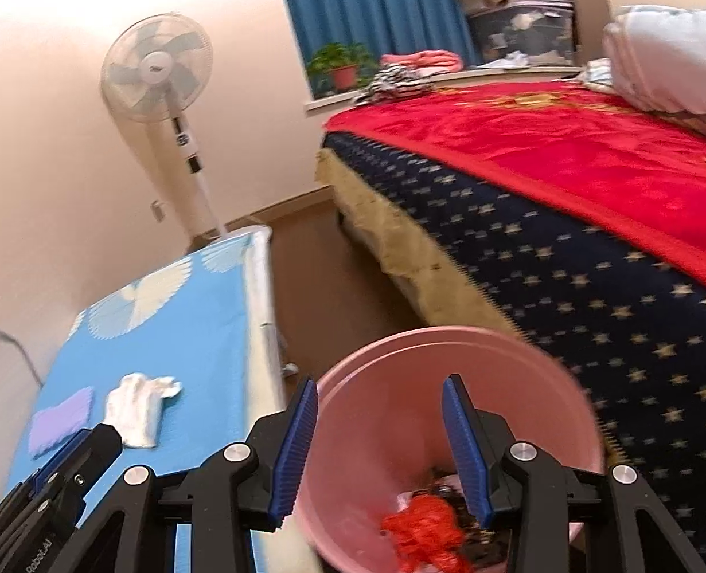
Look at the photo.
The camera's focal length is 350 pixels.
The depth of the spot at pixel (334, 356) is 87cm.
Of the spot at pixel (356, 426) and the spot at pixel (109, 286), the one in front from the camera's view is the spot at pixel (356, 426).
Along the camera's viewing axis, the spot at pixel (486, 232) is 32cm out.
